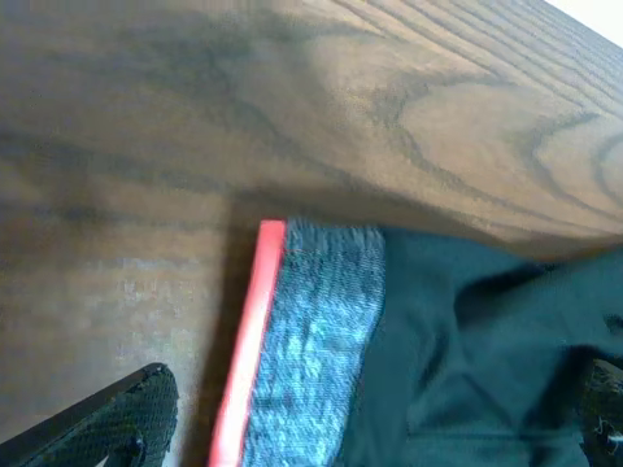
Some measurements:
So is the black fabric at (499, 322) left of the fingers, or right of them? right
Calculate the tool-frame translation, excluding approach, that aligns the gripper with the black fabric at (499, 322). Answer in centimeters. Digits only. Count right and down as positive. 6.7, 6.2
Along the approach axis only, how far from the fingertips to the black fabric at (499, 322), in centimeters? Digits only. 10.2
